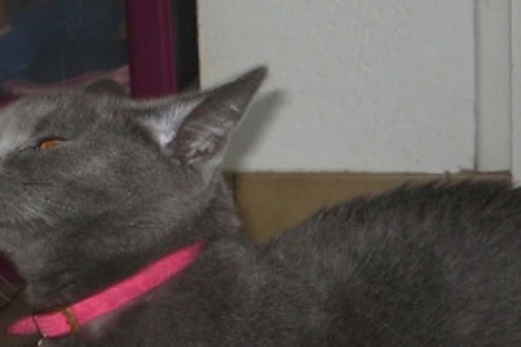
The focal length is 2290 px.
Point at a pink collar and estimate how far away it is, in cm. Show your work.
Position in the image: (107, 298)
Edge pixels: (8, 332), (201, 252)
Size in the image = sqrt((201 - 8)^2 + (332 - 252)^2) = 209 px
Real size ≈ 9.5 cm
Depth = focal length * real size / size in the image = 2290 * 9.5 / 209 = 104.1 cm
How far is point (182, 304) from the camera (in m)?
1.03
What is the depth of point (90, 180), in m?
1.04
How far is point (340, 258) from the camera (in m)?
1.06
